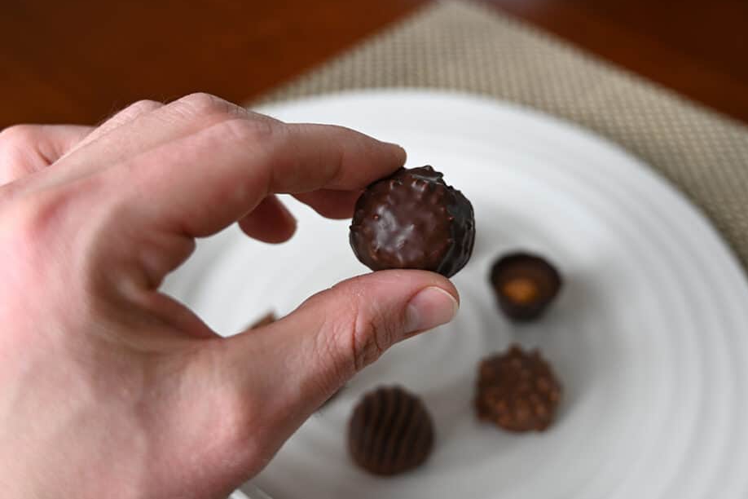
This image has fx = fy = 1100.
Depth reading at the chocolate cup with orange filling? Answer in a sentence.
In this image, the depth of the chocolate cup with orange filling is roughly 36.7 centimetres.
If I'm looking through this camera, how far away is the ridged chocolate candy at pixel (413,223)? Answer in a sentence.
The ridged chocolate candy at pixel (413,223) appears at a camera distance of 28.4 centimetres.
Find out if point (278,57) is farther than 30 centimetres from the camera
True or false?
true
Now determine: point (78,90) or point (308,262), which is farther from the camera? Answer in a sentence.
Between point (78,90) and point (308,262), the object deeper in the scene is point (78,90).
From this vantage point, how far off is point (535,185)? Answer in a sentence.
From where the picture was taken, point (535,185) is about 41.0 centimetres away.
